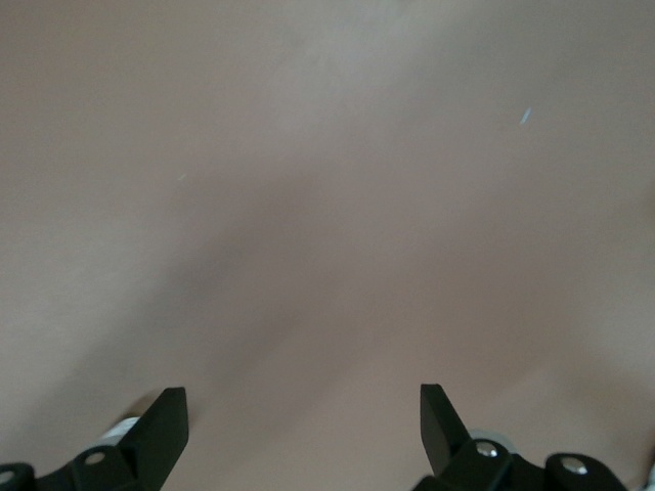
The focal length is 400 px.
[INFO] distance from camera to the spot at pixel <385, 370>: 0.49 m
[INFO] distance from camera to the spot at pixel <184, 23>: 0.36 m
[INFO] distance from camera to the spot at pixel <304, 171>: 0.41 m
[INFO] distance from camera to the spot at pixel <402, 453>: 0.53 m
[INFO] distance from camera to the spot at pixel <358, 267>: 0.45 m
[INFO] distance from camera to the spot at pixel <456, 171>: 0.43 m
